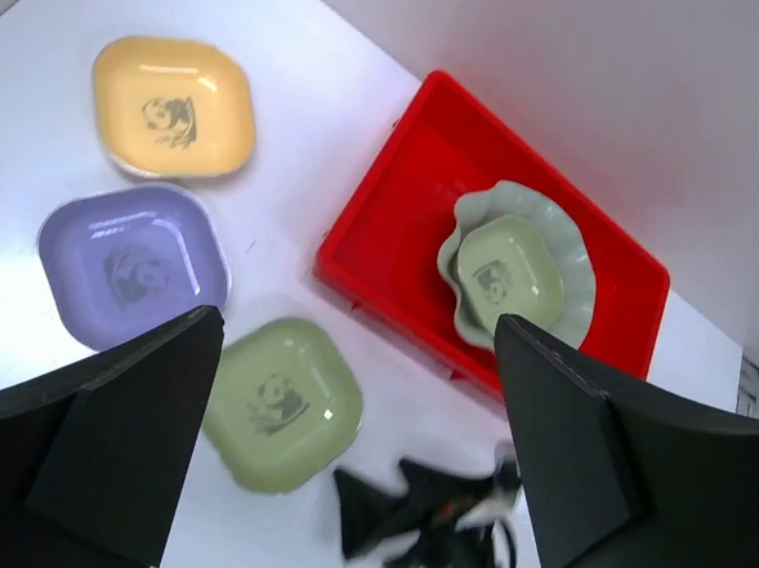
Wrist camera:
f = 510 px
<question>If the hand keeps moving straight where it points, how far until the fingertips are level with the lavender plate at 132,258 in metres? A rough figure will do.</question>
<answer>0.21</answer>
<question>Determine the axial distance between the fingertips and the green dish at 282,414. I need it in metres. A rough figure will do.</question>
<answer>0.12</answer>
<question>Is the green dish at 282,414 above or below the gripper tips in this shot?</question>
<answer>below</answer>
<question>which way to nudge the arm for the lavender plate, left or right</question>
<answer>left</answer>
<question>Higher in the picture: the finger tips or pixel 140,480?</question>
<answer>the finger tips</answer>
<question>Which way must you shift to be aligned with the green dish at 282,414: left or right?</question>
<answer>left</answer>
